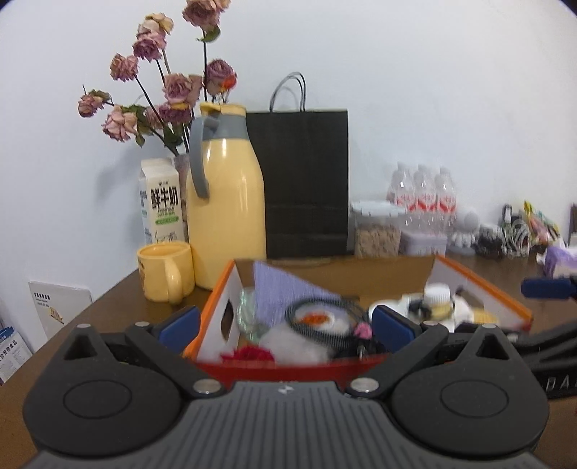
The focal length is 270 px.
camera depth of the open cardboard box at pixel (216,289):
28.4cm
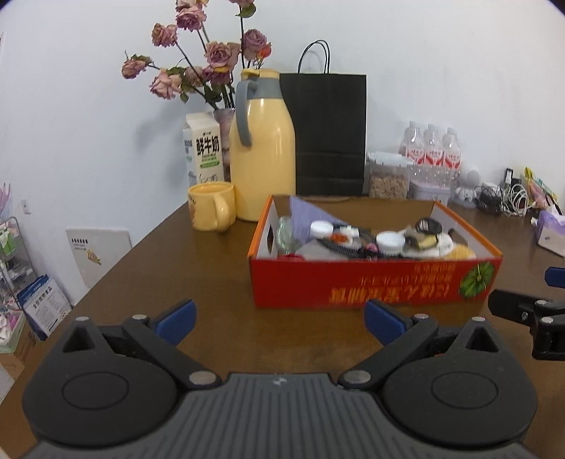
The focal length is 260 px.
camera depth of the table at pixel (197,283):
35.4cm
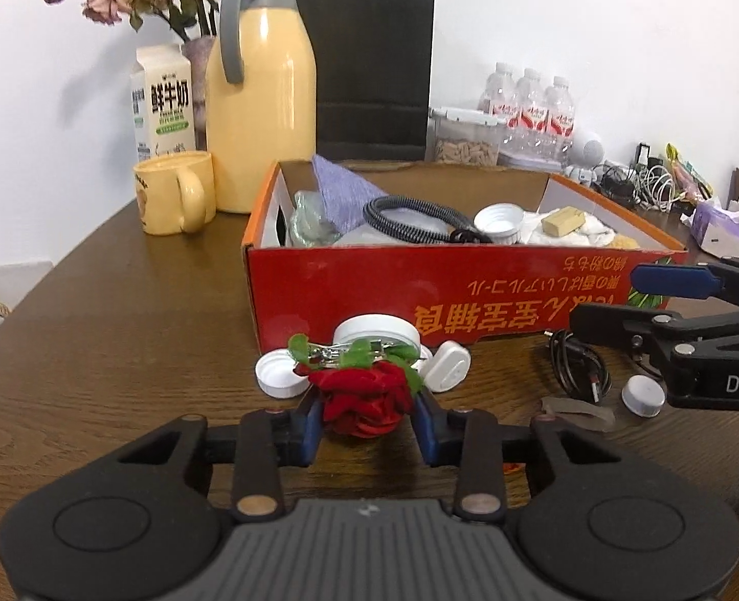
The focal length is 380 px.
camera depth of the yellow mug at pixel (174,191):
35.5cm
